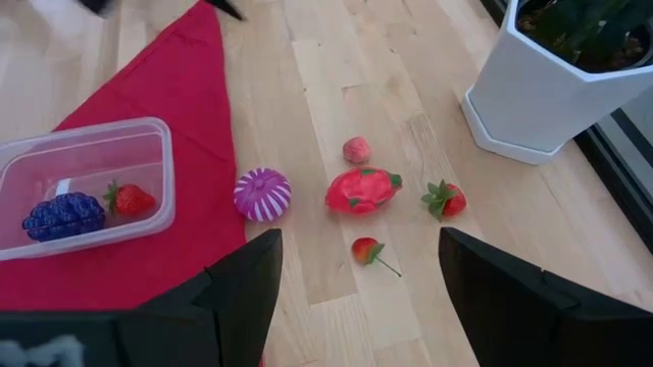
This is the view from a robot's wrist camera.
> Please estimate the fingertips' distance from the pink ball. [centimeters] Just the number.
25.7
> I'm aiming for the small red strawberry: left or right from here?
left
> Is the gripper going to be short of the small red strawberry even after moving 12 centimetres in the direction it points?
Yes
